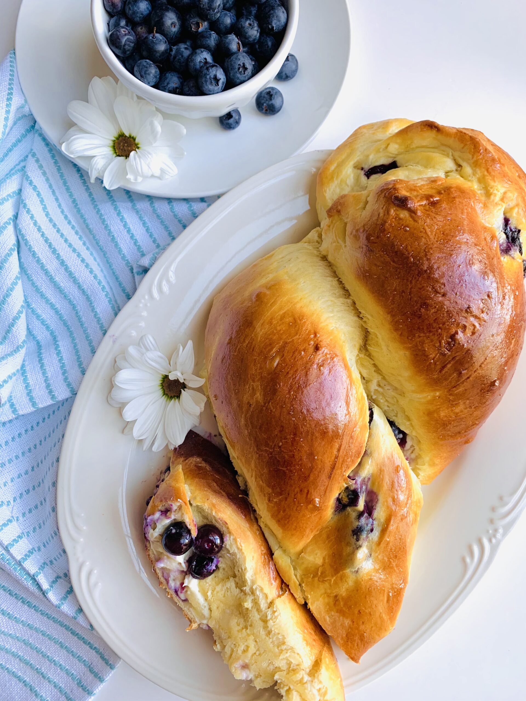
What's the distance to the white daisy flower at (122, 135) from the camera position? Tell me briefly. Roughly 379 millimetres from the viewpoint.
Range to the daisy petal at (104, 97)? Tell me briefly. It's roughly 374 millimetres from the lens.
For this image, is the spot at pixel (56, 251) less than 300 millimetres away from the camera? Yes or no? no
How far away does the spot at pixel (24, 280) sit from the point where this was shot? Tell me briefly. Around 393 millimetres.
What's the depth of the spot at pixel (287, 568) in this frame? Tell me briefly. Its depth is about 350 millimetres.
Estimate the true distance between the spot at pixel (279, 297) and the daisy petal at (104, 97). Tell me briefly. 130 millimetres
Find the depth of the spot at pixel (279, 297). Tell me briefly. Approximately 342 millimetres.
